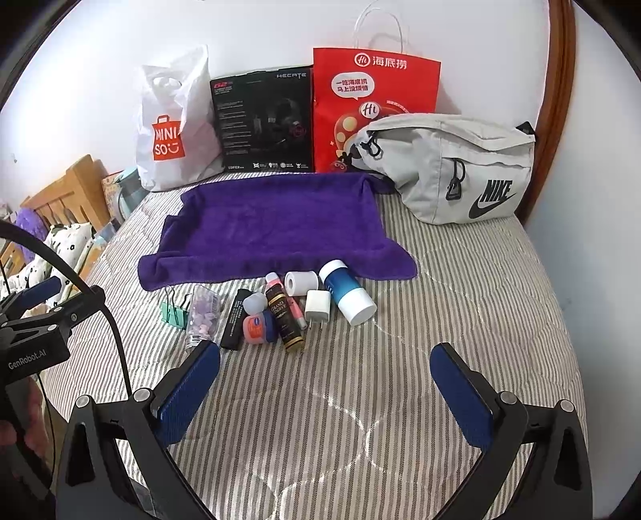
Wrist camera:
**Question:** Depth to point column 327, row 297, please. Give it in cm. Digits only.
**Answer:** 27.3

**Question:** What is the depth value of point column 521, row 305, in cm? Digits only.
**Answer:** 28.5

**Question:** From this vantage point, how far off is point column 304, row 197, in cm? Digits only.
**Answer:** 43.2

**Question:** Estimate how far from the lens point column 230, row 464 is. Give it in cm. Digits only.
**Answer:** 17.2

